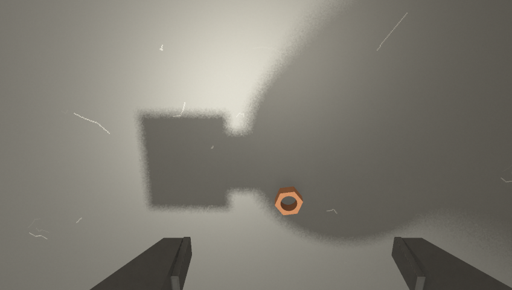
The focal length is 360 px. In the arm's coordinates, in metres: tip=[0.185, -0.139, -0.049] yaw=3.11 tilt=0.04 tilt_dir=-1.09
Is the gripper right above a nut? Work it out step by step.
Nut: at (290, 207)
Where the gripper would land: (286, 200)
Gap right in the picture ≈ 0.001 m
Gap up in the picture ≈ -0.002 m
Picture right, in the arm's axes = (cos(yaw), sin(yaw)) = (cos(3.11), sin(3.11)) = (-1.000, 0.032)
Picture up, in the arm's axes = (-sin(yaw), cos(yaw)) = (-0.032, -1.000)
Move = gap right · picture right + gap up · picture up = 0.001 · (-1.000, 0.032) + (-0.002) · (-0.032, -1.000) = (-0.001, 0.002) m
Target = tip + move = (0.185, -0.139) + (-0.001, 0.002) = (0.184, -0.137) m
Distance to move = √((-0.001)² + 0.002²) = 0.002 m
Lined up (within 0.02 m)? 0.002 < 0.02, so yes
